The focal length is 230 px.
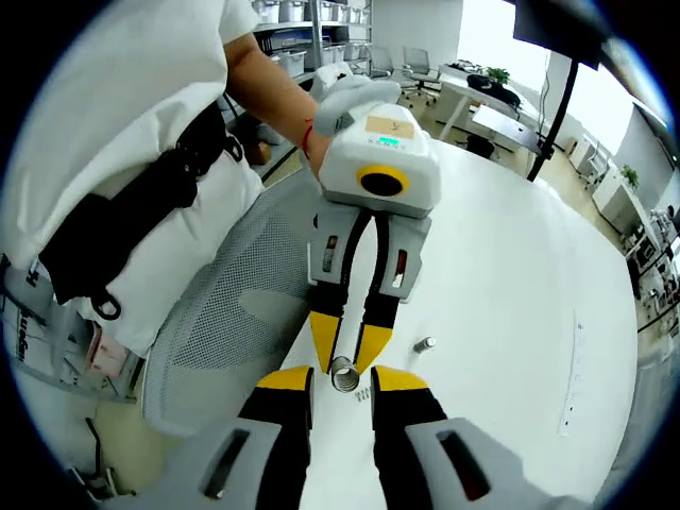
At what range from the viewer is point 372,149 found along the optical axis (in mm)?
94

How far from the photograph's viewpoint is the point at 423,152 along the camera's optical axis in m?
0.092

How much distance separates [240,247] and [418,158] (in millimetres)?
264

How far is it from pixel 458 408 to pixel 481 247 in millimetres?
315

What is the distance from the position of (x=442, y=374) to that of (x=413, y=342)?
0.071m

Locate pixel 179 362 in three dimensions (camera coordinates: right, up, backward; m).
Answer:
(-0.204, -0.123, -0.202)

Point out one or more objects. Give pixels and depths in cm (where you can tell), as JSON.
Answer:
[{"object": "grey mesh chair", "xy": [214, 352]}, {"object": "short metal pin", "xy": [425, 344], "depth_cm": 27.0}]

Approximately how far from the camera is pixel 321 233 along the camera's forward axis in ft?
0.502

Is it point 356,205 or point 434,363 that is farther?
point 434,363

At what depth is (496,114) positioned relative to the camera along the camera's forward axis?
66.1 centimetres

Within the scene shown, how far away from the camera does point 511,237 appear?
415 mm

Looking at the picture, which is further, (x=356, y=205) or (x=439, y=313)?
(x=439, y=313)

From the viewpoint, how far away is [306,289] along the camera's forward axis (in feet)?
1.220

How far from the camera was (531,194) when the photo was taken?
500mm

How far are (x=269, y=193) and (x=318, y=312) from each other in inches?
8.50

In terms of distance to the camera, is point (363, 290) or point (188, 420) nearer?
point (188, 420)

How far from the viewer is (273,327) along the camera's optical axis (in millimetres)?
336

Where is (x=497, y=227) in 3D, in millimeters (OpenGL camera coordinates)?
(357, 83, -429)
